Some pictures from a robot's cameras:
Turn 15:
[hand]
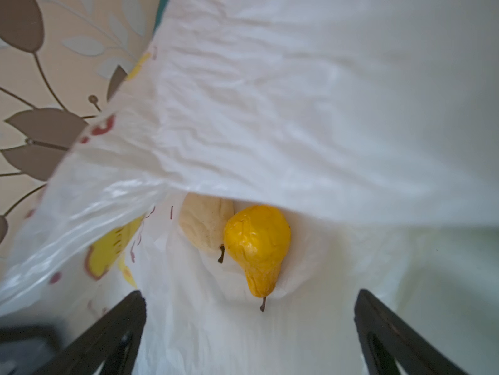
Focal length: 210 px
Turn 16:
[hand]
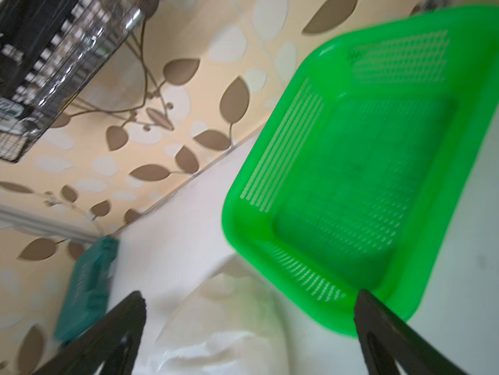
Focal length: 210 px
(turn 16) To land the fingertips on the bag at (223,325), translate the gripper 3.2 cm left, 19.4 cm down and 10.8 cm forward.
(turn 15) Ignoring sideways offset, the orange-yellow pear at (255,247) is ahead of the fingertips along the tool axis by 7.8 cm.
